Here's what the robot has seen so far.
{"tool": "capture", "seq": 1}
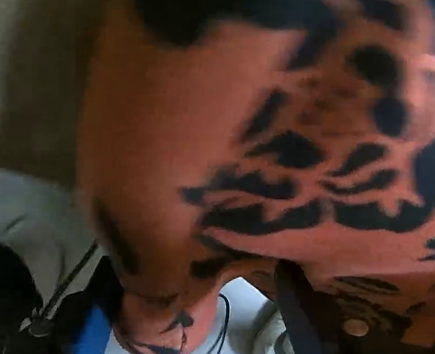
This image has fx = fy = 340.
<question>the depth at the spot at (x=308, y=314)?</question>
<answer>Around 0.080 m</answer>
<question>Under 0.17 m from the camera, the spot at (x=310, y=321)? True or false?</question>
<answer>True</answer>
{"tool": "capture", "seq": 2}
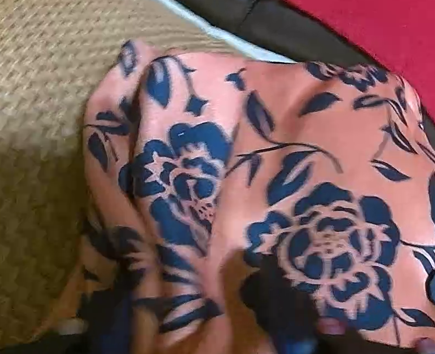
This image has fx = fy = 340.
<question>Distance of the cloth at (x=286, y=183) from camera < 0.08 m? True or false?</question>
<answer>False</answer>
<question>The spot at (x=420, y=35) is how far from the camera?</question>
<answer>Around 0.481 m</answer>
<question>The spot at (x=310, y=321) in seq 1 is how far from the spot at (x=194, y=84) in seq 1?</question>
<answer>Around 0.063 m</answer>
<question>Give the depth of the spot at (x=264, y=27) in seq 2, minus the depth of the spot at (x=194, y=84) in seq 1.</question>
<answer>0.391 m</answer>
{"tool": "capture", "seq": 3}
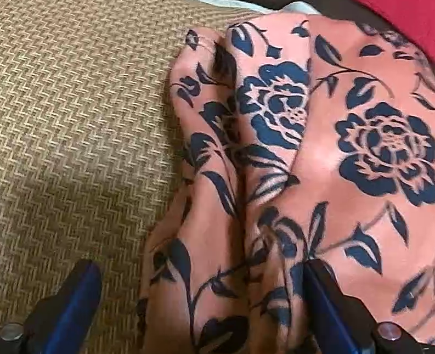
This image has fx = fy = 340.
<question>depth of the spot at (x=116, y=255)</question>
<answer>Around 0.193 m</answer>
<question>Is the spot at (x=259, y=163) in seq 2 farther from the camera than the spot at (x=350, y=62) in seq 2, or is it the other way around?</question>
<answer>The spot at (x=350, y=62) in seq 2</answer>
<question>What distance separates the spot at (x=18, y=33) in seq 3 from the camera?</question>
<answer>Around 0.239 m</answer>
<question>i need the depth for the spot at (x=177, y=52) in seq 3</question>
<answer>Around 0.304 m</answer>
